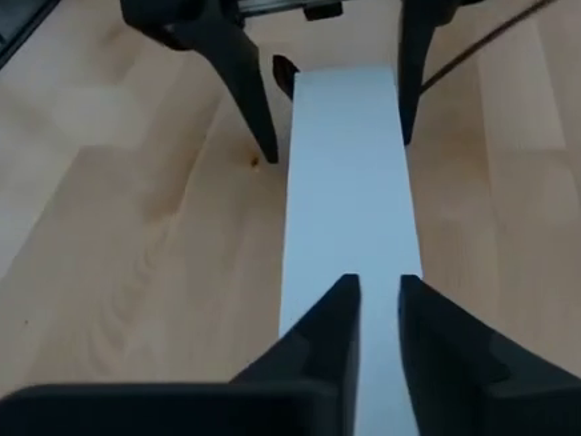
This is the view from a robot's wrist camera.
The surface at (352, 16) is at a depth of 13.6 in.
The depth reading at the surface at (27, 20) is 17.7 in.
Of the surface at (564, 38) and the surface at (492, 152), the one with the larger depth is the surface at (564, 38).
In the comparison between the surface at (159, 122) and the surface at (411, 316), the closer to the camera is the surface at (411, 316).
